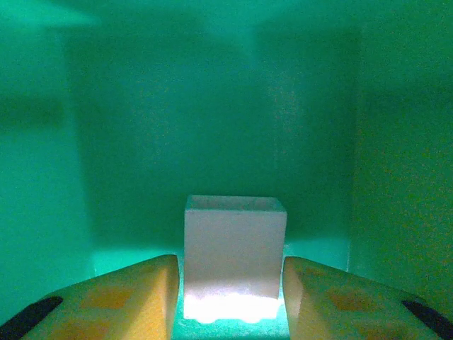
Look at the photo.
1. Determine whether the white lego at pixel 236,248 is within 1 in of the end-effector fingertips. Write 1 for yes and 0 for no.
1
